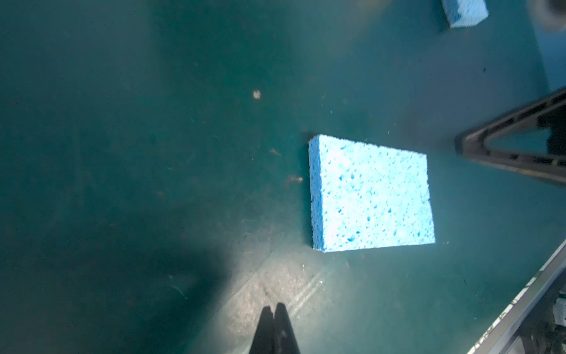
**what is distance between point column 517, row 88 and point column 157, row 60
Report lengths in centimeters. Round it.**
49 centimeters.

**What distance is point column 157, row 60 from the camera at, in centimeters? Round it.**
12 centimeters.

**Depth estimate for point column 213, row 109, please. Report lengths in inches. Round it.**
5 inches.

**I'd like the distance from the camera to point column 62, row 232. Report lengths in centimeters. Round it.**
9 centimeters.

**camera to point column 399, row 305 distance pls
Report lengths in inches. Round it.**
7 inches.

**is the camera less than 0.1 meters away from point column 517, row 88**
No.

